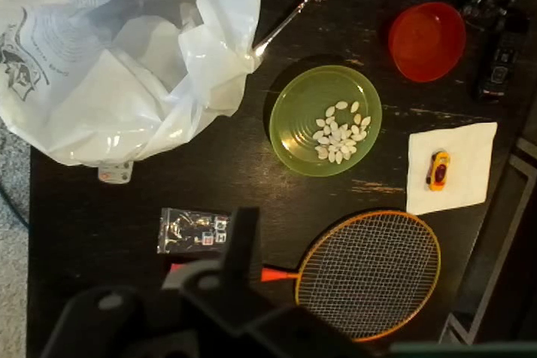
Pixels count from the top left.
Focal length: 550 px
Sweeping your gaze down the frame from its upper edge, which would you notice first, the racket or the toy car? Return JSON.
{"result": "the toy car"}

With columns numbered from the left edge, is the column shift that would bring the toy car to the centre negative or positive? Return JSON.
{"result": "negative"}

